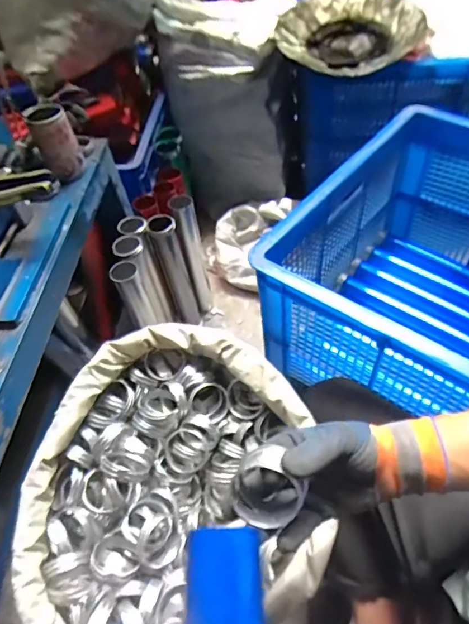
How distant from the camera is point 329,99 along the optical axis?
3.355ft

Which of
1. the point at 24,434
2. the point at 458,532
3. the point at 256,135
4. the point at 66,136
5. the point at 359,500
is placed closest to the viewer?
the point at 359,500

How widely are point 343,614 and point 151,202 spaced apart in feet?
2.843

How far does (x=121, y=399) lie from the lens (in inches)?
24.24

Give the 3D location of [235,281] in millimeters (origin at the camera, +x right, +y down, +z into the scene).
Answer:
(3, -87, 1227)

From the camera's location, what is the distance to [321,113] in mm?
1090

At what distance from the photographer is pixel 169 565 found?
20.71 inches

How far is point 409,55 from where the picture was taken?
0.937 metres

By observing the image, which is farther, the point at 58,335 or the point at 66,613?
the point at 58,335

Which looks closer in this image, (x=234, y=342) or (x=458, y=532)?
(x=458, y=532)

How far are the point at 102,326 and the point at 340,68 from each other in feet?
2.666

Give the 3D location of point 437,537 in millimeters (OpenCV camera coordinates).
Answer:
(227, 251, 480)

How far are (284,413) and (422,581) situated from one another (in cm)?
23.9

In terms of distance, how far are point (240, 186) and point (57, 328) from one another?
679 millimetres

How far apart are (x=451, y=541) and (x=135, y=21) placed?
116.2 centimetres

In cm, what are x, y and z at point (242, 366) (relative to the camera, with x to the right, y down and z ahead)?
(1.2, 7.4, 59.7)

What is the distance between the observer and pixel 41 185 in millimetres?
612

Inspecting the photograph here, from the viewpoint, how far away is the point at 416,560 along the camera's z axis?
18.96 inches

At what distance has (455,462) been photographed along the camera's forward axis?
1.222ft

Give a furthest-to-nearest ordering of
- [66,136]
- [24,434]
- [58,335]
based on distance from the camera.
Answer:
[58,335] → [24,434] → [66,136]

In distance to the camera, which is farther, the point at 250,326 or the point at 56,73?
the point at 250,326

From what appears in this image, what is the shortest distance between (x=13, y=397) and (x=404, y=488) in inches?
18.24

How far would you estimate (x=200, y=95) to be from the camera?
113.3 cm
